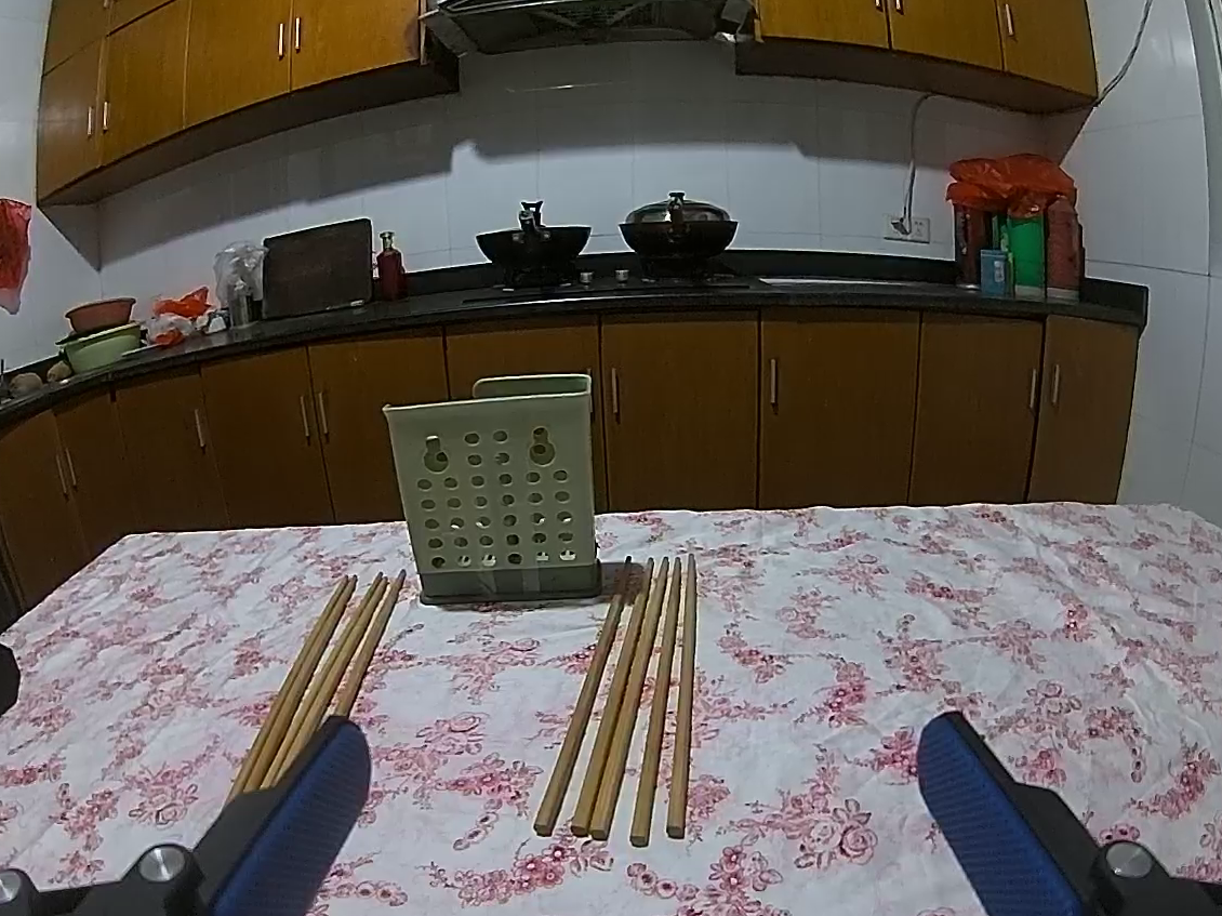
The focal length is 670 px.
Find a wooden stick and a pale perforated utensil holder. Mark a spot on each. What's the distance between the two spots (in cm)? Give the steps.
Wooden stick: pixel (605, 641), depth ≈ 39.9 cm
Pale perforated utensil holder: pixel (496, 485), depth ≈ 42.5 cm
Offset in the image plane ≈ 12.1 cm
Depth offset = 42.5 - 39.9 = 2.6 cm
Straight-line distance = √(offset in the image plane² + depth offset²) = √(12.1² + 2.6²) = 12.4 cm
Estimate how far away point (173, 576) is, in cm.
49.8
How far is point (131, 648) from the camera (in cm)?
38.9
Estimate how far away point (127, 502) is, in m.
1.621
